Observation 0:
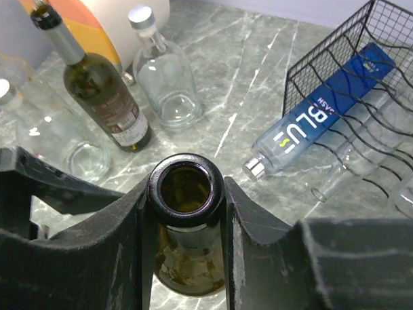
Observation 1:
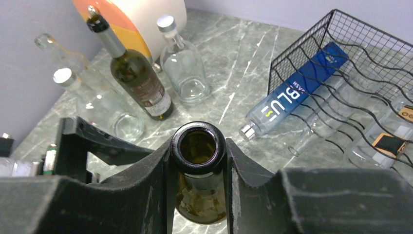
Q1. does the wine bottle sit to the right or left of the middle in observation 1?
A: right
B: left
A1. B: left

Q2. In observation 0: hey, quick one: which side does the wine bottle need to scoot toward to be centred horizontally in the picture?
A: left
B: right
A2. B: right

